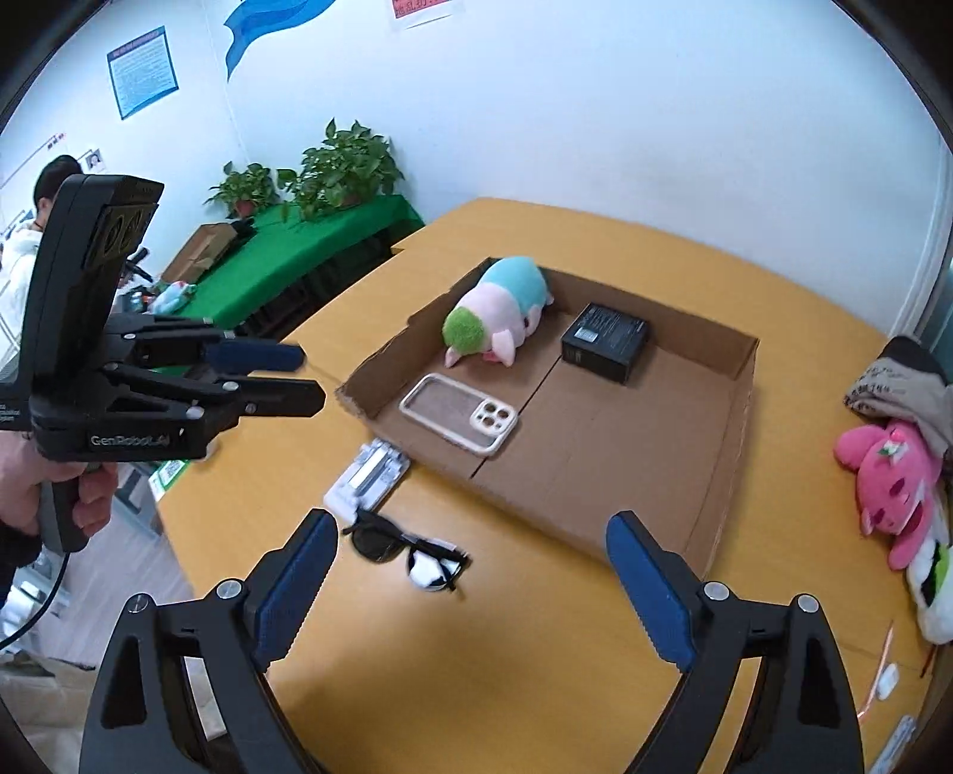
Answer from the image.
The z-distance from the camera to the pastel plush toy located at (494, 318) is 0.459 meters.
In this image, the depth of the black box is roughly 0.455 meters.
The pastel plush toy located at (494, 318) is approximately 0.099 meters in width.
